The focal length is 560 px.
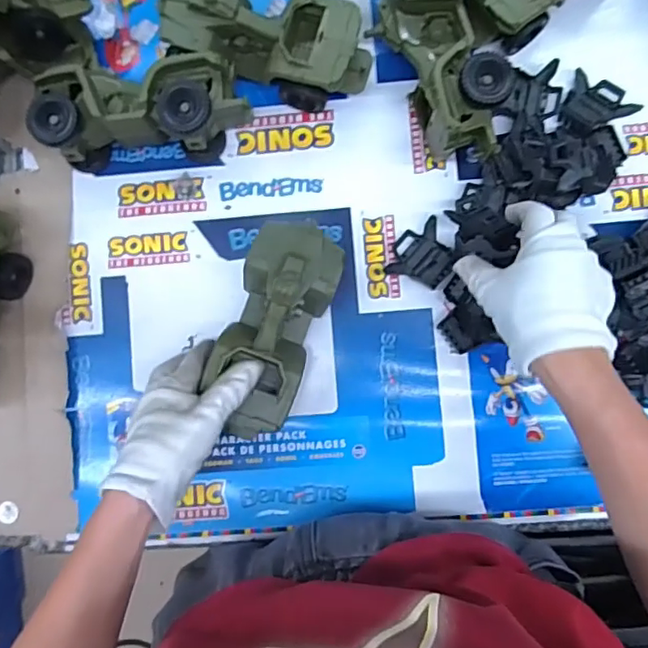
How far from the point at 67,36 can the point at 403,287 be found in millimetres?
384

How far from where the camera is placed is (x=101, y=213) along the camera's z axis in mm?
544

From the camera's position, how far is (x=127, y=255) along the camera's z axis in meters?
0.54

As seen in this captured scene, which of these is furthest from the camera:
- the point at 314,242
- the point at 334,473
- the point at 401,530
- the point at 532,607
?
the point at 334,473

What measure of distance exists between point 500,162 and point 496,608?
392 millimetres

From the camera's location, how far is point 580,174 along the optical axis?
491 millimetres

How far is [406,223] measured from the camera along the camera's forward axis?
53.3 centimetres

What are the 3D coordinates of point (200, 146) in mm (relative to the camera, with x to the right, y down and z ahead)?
(-112, -162, 511)

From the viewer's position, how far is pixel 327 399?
530 mm

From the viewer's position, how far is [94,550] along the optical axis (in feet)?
1.17

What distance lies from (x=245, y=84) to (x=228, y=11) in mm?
68

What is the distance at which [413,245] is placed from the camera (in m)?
0.53

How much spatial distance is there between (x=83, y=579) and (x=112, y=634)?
0.05 m

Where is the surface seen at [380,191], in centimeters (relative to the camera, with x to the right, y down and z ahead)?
(5.4, -12.7, 54.2)

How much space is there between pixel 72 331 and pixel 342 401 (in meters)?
0.27

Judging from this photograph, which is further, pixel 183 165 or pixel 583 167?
pixel 183 165

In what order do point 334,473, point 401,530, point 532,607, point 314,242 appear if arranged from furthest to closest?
point 334,473
point 314,242
point 401,530
point 532,607

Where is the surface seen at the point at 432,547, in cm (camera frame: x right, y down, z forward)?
(7.4, 15.3, 38.2)

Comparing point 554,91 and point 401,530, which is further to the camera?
point 554,91

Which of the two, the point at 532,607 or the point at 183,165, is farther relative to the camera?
the point at 183,165

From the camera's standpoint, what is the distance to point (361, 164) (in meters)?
0.55

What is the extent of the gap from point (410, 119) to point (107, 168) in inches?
11.80

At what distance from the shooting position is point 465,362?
0.53 metres
